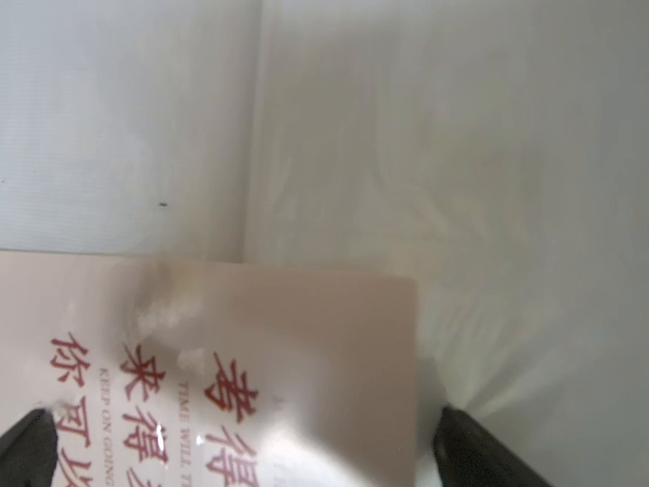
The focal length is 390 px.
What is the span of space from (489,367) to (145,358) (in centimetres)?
9.7

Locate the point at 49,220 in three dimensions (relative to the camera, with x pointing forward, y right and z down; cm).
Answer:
(10.5, -8.4, -0.6)

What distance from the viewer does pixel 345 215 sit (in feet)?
0.37

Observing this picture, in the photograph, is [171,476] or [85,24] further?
[171,476]

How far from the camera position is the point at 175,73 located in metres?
0.10

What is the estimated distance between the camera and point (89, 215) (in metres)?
0.10

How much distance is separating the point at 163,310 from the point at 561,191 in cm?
11.1

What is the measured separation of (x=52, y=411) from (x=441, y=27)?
15.7 cm

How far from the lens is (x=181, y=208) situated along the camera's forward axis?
0.347ft

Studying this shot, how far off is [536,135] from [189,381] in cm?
11.2

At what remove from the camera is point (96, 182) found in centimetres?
10.3

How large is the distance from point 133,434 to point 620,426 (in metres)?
0.13

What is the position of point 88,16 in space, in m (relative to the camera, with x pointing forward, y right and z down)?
(0.097, -0.067, -0.061)

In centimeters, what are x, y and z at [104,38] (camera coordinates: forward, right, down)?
(9.8, -6.2, -5.4)

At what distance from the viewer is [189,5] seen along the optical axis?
0.10 m

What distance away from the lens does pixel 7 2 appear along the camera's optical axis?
0.10 m

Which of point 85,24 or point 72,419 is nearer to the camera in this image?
point 85,24

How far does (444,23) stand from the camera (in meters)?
0.10

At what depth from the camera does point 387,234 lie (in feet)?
0.38

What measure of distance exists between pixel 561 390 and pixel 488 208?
1.92 inches
